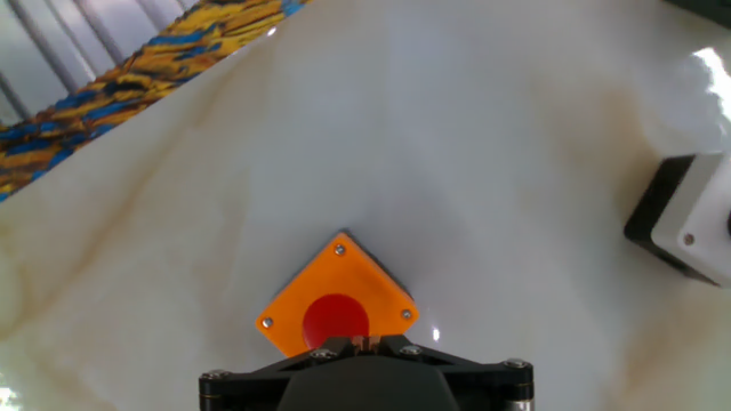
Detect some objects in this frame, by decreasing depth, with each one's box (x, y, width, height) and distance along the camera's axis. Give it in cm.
- colorful patterned fabric: [0, 0, 308, 202]; 37.9 cm
- orange box with red button: [256, 232, 163, 124]; 32.3 cm

